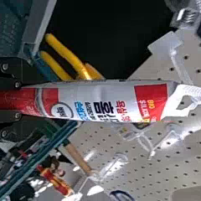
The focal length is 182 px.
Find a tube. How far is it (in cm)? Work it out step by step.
Pixel: (98, 100)
Endpoints: (101, 80), (101, 120)
Apparent size = 120 − 80 = 40 px
Actual size ≈ 2.2 cm
Distance = focal length × actual size / apparent size = 182 × 2.2 / 40 = 10.0 cm
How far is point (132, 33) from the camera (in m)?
0.318
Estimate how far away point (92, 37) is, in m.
0.358
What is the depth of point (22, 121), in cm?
12.4
